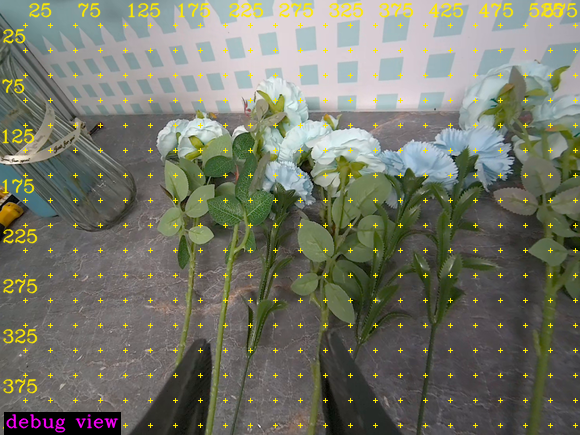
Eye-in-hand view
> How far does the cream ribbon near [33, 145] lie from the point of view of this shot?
Roughly 24.9 centimeters.
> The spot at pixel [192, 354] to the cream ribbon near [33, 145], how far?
Roughly 31.9 centimeters in a straight line.
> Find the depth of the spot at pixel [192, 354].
That's 8.0 centimeters.
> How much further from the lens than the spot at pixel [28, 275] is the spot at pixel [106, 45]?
Something like 15.9 centimeters.
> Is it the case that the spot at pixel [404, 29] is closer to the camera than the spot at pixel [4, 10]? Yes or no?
yes
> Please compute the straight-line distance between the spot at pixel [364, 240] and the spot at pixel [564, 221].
Around 14.7 centimeters, point to point.
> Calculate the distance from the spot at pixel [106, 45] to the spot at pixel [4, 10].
About 24.4 centimeters.
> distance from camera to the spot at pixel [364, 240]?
25.7 centimeters or so.
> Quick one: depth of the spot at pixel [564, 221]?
Approximately 23.0 centimeters.
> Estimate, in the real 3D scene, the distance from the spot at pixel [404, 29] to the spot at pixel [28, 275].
approx 60.2 centimeters
